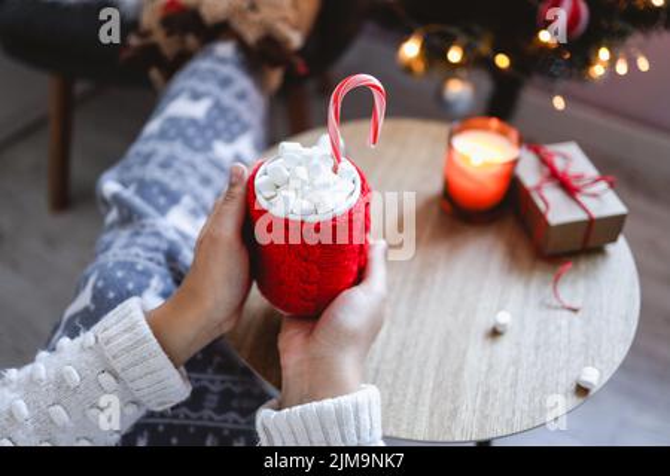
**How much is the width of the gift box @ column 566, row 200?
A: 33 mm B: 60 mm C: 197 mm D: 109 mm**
D

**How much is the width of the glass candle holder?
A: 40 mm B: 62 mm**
B

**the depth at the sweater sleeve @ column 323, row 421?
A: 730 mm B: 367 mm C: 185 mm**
A

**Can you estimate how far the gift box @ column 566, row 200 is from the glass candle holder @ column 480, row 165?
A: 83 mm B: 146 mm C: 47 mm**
A

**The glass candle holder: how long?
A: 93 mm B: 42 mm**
A

